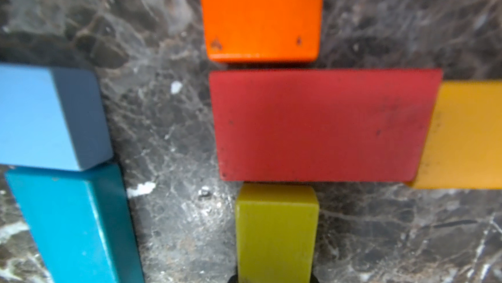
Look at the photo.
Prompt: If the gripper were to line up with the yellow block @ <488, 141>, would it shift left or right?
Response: Right

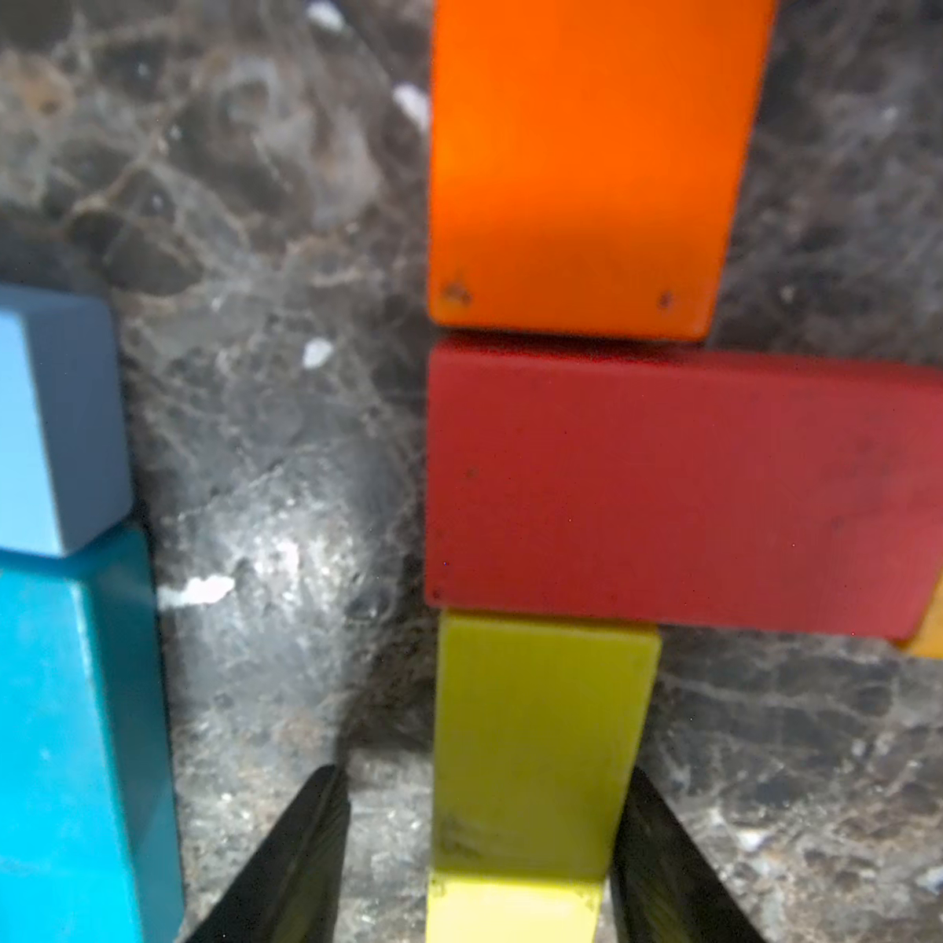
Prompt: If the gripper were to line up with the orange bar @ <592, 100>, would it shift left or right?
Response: Right

